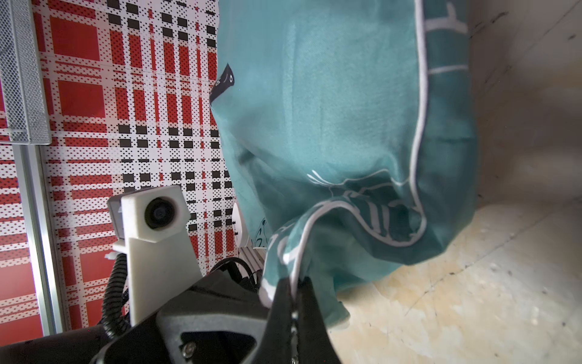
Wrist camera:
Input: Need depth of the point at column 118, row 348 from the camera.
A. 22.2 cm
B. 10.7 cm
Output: B.
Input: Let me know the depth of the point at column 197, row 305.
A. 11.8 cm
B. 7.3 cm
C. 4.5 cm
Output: A.
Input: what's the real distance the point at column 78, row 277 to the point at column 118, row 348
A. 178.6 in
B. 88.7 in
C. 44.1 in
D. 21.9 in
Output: D.
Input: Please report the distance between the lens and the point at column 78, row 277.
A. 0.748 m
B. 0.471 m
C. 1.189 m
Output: B.
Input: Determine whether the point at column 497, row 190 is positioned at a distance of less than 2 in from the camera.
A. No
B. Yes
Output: A.
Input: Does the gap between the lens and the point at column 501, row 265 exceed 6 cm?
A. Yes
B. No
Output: A.
